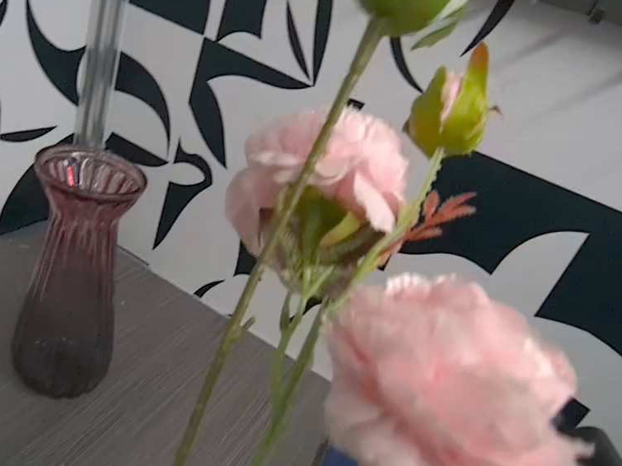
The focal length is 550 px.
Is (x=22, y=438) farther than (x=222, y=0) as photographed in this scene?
No

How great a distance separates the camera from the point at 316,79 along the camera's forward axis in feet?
2.295

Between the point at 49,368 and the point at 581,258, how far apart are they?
55.5 centimetres

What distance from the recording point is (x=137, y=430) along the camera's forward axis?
51.0 centimetres

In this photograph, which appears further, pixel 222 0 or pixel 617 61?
pixel 222 0

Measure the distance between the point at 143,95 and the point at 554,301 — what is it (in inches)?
22.50

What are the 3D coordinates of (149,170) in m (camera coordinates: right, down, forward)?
(-0.244, -0.089, 0.810)

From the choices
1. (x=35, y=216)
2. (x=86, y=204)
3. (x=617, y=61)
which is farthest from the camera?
(x=35, y=216)

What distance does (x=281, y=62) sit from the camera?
0.709 metres

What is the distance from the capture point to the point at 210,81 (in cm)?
74.6

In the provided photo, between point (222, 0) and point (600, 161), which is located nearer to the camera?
point (600, 161)

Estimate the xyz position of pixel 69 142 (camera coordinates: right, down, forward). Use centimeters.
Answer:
(-36.8, -13.1, 80.2)

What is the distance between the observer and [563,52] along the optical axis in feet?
2.025

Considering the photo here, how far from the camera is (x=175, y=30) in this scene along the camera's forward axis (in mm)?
747

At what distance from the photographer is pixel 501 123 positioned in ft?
2.126

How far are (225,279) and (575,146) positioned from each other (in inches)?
17.40

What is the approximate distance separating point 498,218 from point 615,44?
17.6 cm

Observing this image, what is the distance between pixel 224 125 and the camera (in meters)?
0.753

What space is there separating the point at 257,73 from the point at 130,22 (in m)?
0.206

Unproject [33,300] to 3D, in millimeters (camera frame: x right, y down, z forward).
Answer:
(-261, 58, 476)

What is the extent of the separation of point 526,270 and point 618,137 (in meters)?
0.145

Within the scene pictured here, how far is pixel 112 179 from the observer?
47.6cm

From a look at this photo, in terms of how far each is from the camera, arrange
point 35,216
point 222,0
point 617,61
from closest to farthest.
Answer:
point 617,61
point 222,0
point 35,216
